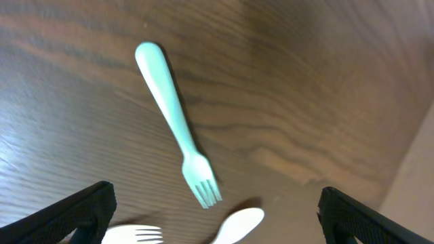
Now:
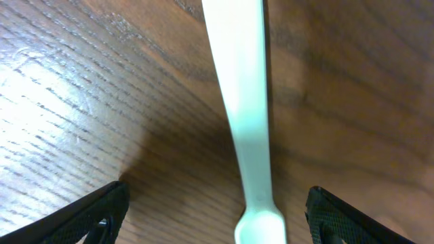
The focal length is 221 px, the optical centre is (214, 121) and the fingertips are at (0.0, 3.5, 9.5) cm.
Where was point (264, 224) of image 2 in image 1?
[197, 165]
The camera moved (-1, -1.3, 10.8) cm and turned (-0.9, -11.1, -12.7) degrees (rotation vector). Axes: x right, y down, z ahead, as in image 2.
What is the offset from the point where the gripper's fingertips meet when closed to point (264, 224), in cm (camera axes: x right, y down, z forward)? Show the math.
Match in image 1: (197, 165)
Lens distortion: small
With the camera's turn undone = (197, 165) rotated by (0.9, 11.1, 12.7) degrees = (231, 161)
Disparity in y = 161 - 224 = -63 px
Pixels from centre = 161 - 121 = 40 px
Depth = (focal length * move down - pixels from centre * move ahead) / disparity = (221 * (-1.3) - 40 * 10.8) / (-63) = (-287.3 - 432) / (-63) = -719.3 / (-63) = 11.4 cm
Right of the camera = (x - centre x) * depth / focal length = (264 - 214) * 11.4 / 221 = 2.6 cm
Down from the camera = (y - centre y) * depth / focal length = (224 - 121) * 11.4 / 221 = 5.3 cm
From the fingertips = (right, down, depth) - fingertips = (2.6, 5.3, 11.4) - (0.0, 3.5, 9.5) = (2.6, 1.8, 1.9) cm
Between the fingers? no
